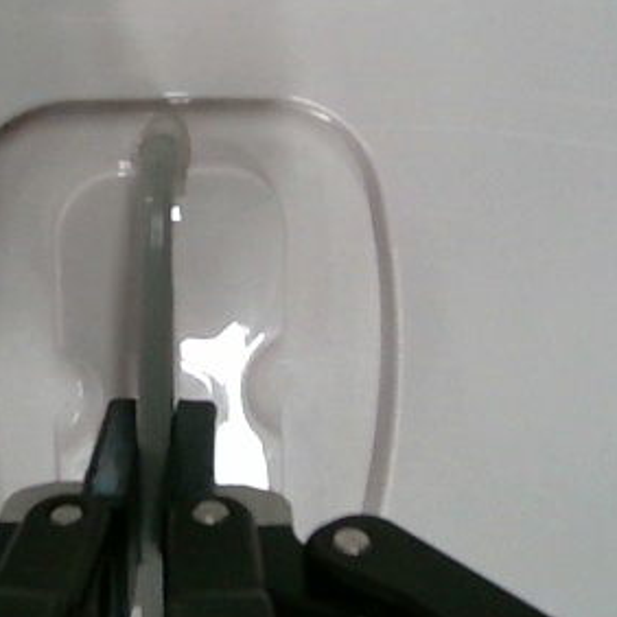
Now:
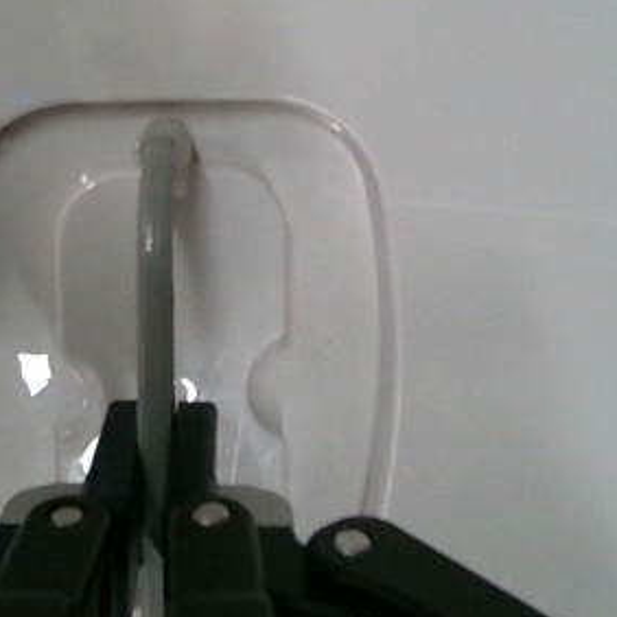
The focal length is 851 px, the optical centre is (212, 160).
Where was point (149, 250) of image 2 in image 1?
moved
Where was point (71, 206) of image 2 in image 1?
moved
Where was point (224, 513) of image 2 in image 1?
on the gripper
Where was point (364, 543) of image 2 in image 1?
on the gripper
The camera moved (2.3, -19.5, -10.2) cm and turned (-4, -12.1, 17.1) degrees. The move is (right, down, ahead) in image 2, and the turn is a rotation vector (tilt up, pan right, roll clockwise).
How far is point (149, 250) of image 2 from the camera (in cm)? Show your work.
Match in image 1: it moved, so can't triangulate
Depth ≈ 16.1 cm
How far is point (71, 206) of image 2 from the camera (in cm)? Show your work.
Match in image 1: it moved, so can't triangulate
Depth ≈ 17.1 cm
